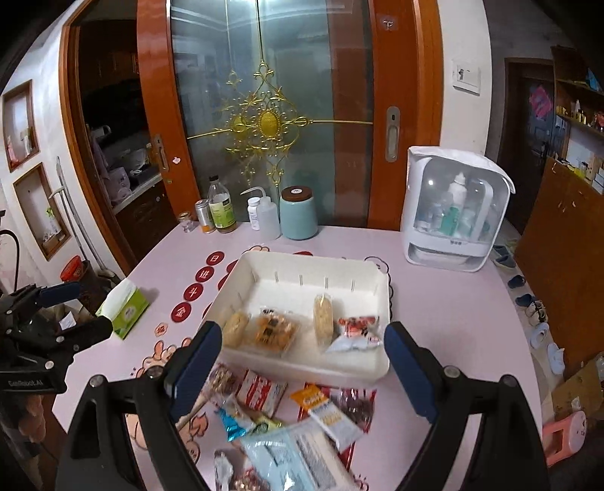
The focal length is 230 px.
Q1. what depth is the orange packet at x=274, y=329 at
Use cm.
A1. 40.7cm

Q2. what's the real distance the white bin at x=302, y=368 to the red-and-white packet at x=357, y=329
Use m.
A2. 0.117m

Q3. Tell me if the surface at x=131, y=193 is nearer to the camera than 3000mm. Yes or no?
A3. Yes

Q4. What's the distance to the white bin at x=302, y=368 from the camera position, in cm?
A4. 30.5cm

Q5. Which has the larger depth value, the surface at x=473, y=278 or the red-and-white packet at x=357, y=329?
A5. The surface at x=473, y=278

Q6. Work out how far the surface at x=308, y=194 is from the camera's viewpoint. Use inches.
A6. 24.6in

